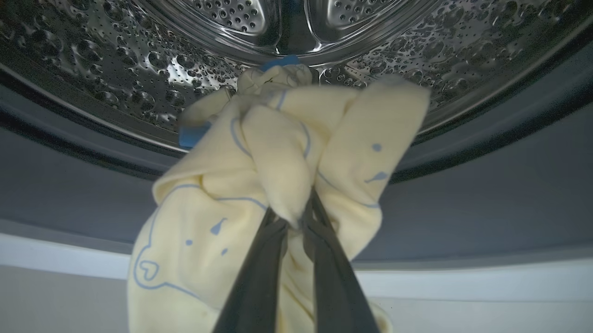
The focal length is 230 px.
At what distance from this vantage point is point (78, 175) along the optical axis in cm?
13.7

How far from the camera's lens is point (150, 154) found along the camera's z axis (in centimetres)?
17.3

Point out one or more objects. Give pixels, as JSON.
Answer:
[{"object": "grey gasket", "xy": [463, 194]}, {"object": "cream-yellow garment", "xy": [278, 153]}]

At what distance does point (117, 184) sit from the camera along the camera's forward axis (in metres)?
0.152

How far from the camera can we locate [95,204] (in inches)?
5.53

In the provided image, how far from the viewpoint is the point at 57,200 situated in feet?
0.414

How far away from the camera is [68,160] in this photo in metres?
0.134

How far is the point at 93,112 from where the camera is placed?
6.01 inches

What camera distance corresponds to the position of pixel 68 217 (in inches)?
5.11
